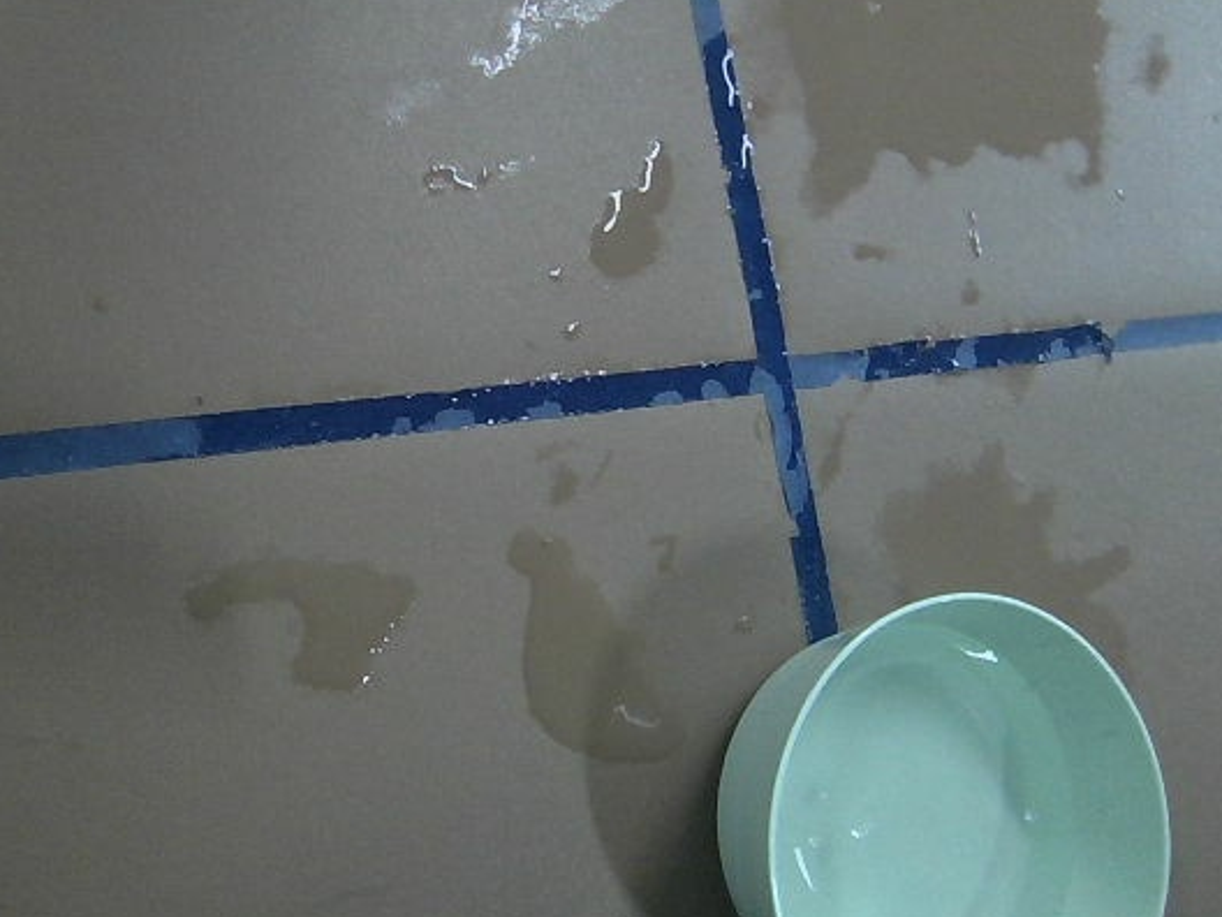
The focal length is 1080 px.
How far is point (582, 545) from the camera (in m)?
0.284
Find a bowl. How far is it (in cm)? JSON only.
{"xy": [947, 837], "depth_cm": 29.9}
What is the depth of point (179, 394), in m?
0.256
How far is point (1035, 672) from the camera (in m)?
0.288
